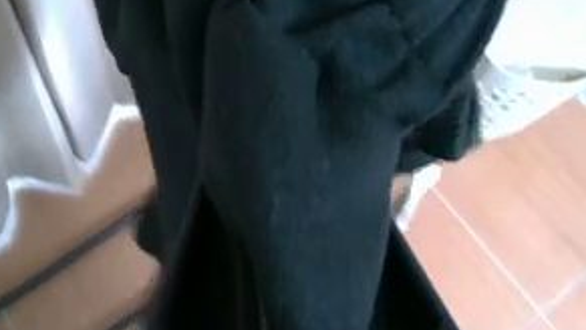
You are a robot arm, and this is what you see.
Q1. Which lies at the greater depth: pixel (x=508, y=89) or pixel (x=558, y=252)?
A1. Pixel (x=558, y=252).

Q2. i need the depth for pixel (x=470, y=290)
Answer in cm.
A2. 133 cm.

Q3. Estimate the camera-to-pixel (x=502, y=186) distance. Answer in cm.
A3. 144 cm.

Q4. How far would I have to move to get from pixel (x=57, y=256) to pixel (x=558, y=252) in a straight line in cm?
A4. 101 cm.

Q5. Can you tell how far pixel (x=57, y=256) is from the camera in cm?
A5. 123 cm.

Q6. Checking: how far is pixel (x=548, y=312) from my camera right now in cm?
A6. 133 cm.

